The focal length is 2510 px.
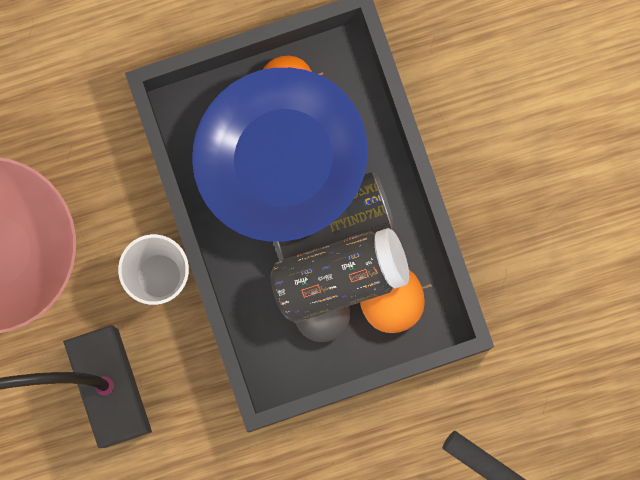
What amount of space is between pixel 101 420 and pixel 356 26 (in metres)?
0.487

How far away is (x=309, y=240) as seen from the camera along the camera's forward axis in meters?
2.515

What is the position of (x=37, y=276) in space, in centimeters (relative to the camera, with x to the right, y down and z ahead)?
(-28.9, 3.7, 256.9)

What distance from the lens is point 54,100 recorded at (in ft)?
8.512

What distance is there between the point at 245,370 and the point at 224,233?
14.2 centimetres

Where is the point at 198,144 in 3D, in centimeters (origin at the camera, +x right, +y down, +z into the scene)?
(-12.2, -9.6, 252.1)

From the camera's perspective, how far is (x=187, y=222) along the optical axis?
8.227 ft

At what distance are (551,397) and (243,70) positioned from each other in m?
0.462

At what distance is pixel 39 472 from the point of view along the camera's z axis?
256.1 cm

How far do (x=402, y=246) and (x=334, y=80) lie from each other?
186 mm

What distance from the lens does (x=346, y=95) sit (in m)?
2.502

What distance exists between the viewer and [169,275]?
257.4cm

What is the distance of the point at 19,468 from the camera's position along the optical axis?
256.1cm

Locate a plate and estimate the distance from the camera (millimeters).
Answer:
[280, 154], 2523 millimeters

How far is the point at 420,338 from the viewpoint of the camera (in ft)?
8.429
